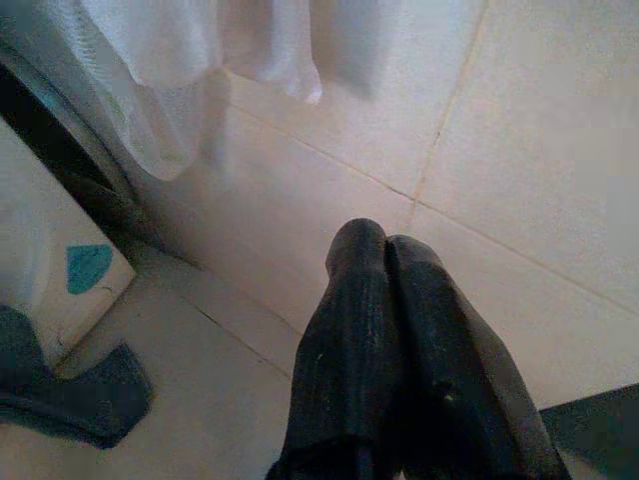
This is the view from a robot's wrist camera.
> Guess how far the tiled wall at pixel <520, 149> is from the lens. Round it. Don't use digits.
Twenty-five centimetres.
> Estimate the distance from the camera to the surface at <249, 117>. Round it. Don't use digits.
Thirty-eight centimetres.
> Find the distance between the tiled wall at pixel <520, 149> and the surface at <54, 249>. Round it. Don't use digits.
Sixty-six centimetres.
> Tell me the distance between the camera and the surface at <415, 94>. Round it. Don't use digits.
Twenty-six centimetres.
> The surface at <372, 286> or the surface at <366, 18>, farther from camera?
The surface at <366, 18>.
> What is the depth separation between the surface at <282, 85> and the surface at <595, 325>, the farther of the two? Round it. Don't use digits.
Nine centimetres.
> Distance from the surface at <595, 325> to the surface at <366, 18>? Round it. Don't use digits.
Thirty centimetres.
